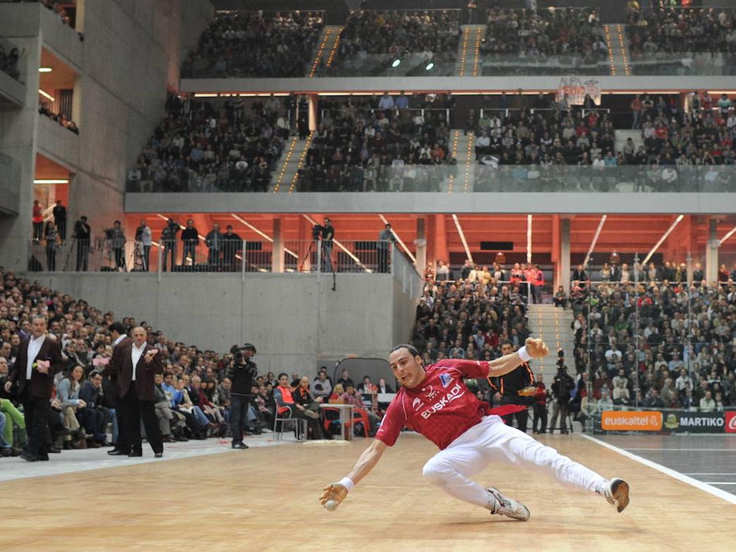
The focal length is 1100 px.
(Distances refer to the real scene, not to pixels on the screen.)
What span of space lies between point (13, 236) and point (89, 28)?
26.7ft

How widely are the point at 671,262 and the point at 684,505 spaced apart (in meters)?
24.7

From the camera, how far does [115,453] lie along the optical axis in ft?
47.5

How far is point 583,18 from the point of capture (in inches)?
1897

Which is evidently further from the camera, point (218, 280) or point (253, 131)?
point (253, 131)

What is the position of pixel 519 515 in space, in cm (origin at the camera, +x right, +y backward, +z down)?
(102, -744, 161)

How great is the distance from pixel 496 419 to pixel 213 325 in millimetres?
23458

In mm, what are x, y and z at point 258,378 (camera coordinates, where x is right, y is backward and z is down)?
(-2498, -24974, 2326)

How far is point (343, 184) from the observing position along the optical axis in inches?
1540

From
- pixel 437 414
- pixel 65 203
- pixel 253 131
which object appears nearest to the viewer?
pixel 437 414

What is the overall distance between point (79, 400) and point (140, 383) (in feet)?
6.02

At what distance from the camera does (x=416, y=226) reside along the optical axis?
42189 mm

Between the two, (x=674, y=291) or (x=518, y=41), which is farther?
(x=518, y=41)

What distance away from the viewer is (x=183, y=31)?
1812 inches

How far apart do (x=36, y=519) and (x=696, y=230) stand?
36.9 meters

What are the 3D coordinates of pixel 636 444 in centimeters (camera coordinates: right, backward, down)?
(509, -2095, 318)

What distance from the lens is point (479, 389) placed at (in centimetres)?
2556

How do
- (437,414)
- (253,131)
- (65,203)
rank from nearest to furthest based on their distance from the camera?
(437,414) → (65,203) → (253,131)

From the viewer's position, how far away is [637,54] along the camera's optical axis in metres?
45.3

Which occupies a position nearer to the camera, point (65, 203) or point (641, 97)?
point (65, 203)

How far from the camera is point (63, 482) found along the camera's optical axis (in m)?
9.96

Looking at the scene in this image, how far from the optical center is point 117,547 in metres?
5.84

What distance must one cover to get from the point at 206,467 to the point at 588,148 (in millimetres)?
30356
